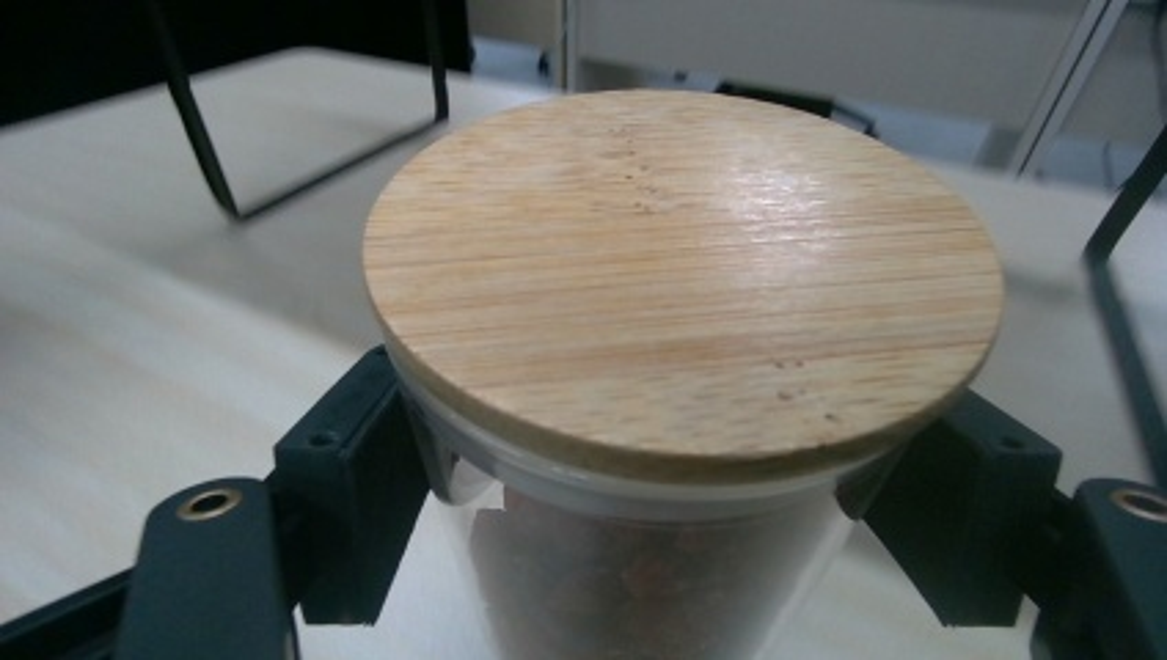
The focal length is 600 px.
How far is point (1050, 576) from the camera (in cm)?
6.7
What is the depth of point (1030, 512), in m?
0.069
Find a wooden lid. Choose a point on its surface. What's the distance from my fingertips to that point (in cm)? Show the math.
Where the fingertips would meet: at (629, 364), depth: about 11.2 cm
Wooden lid: at (686, 281), depth: about 6.5 cm
Ahead = object depth - fingertip depth = 6.5 - 11.2 = -4.7 cm
Right of the fingertips: about 0.2 cm
Down from the fingertips: about -1.2 cm
Distance = sqrt(ahead^2 + right^2 + down^2) = sqrt((-4.7)^2 + 0.2^2 + (-1.2)^2) = 4.9 cm
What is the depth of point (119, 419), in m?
0.270
